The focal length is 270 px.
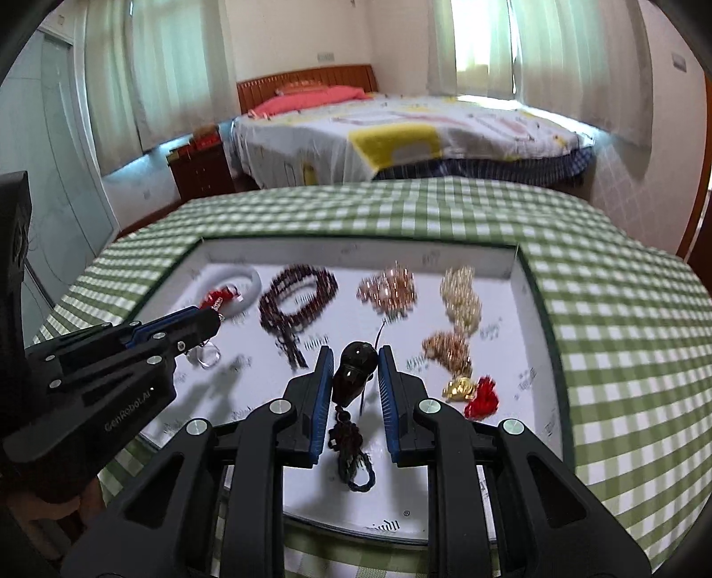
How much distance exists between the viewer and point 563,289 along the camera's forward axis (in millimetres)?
204

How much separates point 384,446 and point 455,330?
3.76 inches

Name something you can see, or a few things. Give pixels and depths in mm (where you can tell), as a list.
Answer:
- knotted cord (352,449)
- dark brown pendant (354,371): 114 mm
- red tassel (483,401): 137 mm
- dark bead string (298,298)
- shallow white-lined tray (356,249): 243 mm
- small clear ring (205,356)

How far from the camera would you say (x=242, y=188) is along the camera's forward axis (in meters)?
2.049

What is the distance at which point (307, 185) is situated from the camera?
72.7 cm

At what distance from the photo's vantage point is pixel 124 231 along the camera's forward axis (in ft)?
5.963

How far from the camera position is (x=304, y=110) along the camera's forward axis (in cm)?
159.2

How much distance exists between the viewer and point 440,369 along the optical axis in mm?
166

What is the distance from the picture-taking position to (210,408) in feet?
0.511

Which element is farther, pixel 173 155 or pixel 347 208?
pixel 173 155

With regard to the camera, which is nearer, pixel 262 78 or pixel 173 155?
pixel 173 155

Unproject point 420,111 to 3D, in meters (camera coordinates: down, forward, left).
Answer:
(-0.609, 0.792, -0.224)

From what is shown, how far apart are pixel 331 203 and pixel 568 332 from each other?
328mm

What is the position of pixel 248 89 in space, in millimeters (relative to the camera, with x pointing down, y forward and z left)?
(-1703, 1772, 924)

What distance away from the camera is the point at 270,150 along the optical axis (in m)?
0.954

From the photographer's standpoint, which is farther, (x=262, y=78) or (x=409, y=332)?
(x=262, y=78)

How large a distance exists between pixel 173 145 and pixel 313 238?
2.412 meters

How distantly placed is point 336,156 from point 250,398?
19.39 inches
